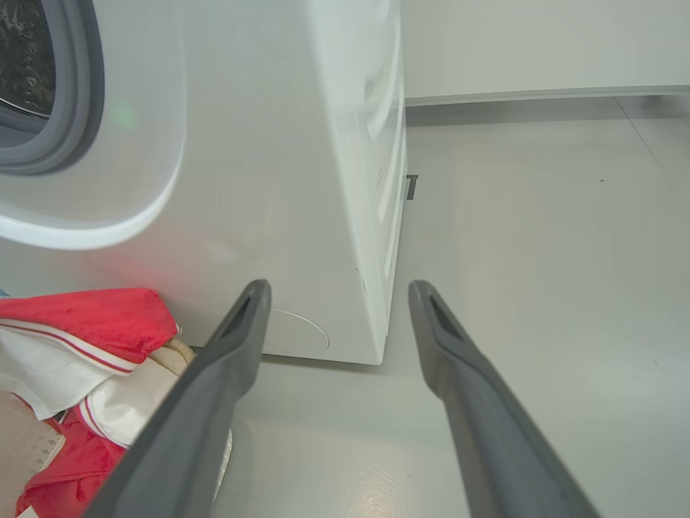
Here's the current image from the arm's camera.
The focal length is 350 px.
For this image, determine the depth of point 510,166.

Roughly 28.6 in

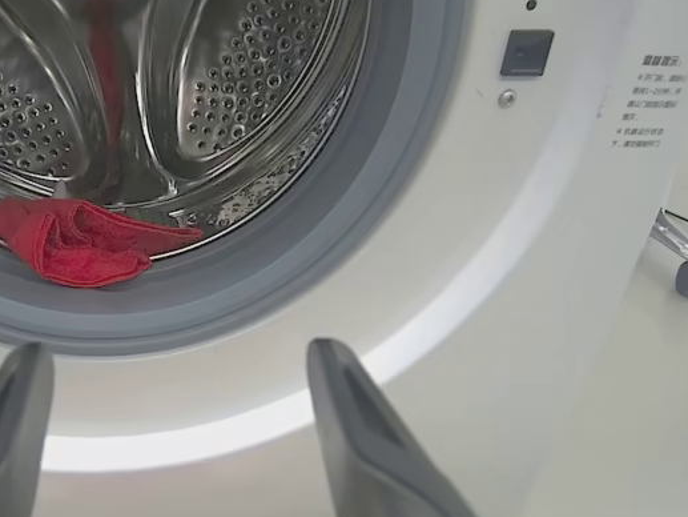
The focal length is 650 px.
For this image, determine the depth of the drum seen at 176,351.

Roughly 14.2 in

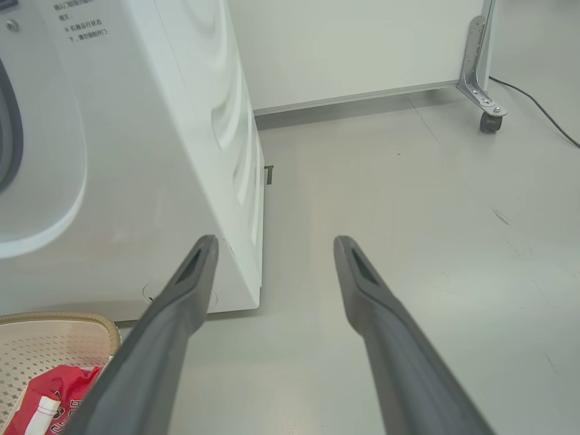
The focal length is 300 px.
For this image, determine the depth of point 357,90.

Roughly 34.7 in

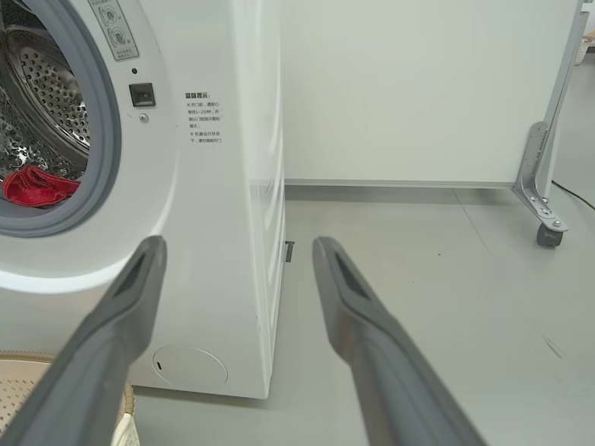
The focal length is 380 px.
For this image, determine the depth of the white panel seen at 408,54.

Roughly 35.6 in

